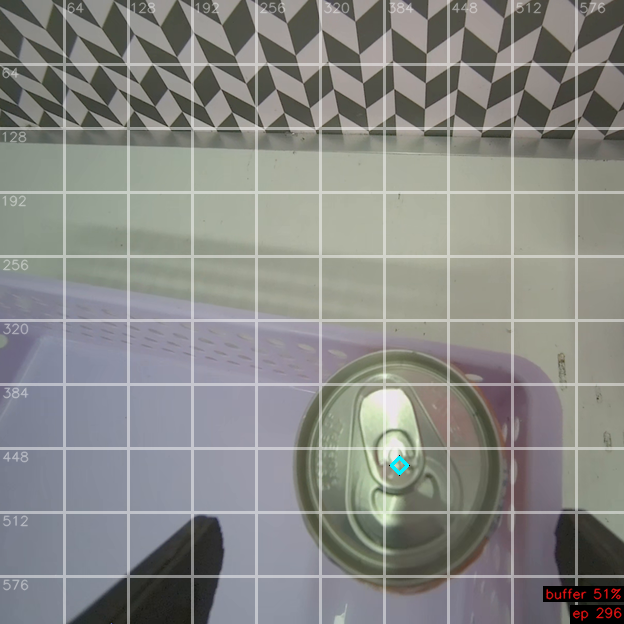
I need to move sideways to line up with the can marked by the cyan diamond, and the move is 0.4 cm right.
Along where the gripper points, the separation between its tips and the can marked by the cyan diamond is 0.6 cm.
